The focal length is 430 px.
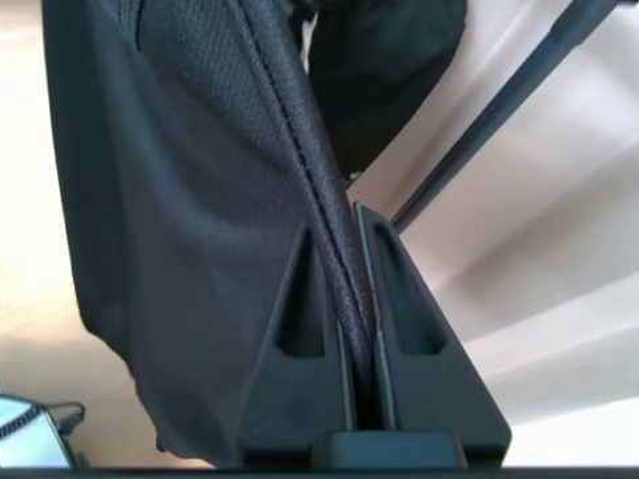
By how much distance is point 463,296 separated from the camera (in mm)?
807

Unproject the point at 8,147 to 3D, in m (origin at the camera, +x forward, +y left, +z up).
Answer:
(1.208, 0.901, 0.268)

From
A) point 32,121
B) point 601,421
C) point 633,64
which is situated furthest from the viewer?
point 32,121

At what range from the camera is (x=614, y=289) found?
1.815 feet

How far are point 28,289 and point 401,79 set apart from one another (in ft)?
3.453

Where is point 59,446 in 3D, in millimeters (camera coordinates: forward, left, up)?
(755, 471, -375)

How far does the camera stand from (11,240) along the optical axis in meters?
1.103

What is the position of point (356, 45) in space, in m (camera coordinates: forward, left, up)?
(0.489, -0.042, 0.222)

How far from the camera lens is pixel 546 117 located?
535 mm

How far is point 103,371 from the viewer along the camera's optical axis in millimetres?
1043

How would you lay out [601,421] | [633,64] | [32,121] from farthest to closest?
1. [32,121]
2. [601,421]
3. [633,64]

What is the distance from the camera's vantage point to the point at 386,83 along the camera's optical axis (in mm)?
527

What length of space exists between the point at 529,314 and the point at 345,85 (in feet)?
1.487

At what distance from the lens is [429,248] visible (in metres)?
0.838

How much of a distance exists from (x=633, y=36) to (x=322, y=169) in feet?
1.597

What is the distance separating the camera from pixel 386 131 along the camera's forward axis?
624 millimetres

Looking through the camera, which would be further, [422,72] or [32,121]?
[32,121]

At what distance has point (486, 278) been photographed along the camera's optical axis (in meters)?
0.743

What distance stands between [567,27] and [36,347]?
46.85 inches

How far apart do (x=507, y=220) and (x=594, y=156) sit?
167mm

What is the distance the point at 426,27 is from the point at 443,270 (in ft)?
1.586

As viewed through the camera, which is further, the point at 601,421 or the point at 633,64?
the point at 601,421
